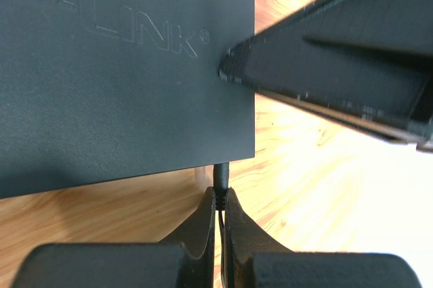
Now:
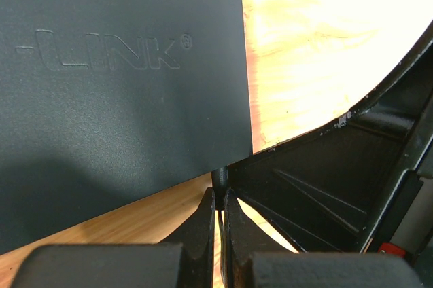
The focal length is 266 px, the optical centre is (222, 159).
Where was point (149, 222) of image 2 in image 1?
[110, 225]
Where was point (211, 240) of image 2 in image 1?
on the gripper
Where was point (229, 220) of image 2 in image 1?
on the gripper
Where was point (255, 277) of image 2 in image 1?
on the gripper
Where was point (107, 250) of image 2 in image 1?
on the gripper
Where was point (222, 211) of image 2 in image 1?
on the gripper
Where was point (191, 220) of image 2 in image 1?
on the gripper
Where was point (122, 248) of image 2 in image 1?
on the gripper
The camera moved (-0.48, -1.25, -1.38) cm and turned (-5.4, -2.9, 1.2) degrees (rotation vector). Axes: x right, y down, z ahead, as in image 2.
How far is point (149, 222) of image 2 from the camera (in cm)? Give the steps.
Match in image 1: (110, 225)
Lens distortion: small
Without the rotation = (110, 225) rotated by (5.4, 2.9, -1.2) degrees = (129, 200)
Disparity in y = 200 − 222 = -22 px
Pixels from centre = 200 − 159 = 41 px
Depth = (focal length × move down − pixels from centre × move ahead) ÷ disparity = (266 × (-1.25) − 41 × (-1.38)) ÷ (-22) = (-332.5 − (-56.58)) ÷ (-22) = -275.92 ÷ (-22) = 12.5 cm
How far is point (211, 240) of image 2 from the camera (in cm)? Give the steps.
Match in image 1: it moves with the camera, so can't triangulate
Estimated depth ≈ 7.8 cm
